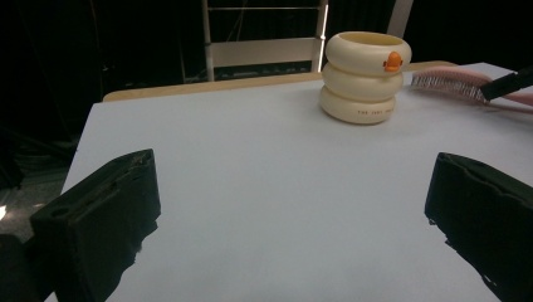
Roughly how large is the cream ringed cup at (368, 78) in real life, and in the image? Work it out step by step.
Actual size: about 10.1 cm
Edges: (322, 72), (403, 84)
Size in pixels = sqrt((403 - 322)^2 + (84 - 72)^2) = 82 px
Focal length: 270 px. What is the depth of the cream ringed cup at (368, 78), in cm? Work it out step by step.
Depth = focal length * actual size / size in pixels = 270 * 10.1 / 82 = 33.3 cm
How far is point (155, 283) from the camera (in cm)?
17.4
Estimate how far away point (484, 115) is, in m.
0.397
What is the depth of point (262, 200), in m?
0.239
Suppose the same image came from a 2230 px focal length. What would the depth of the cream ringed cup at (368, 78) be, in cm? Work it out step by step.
Depth = focal length * actual size / size in pixels = 2230 * 10.1 / 82 = 274.7 cm
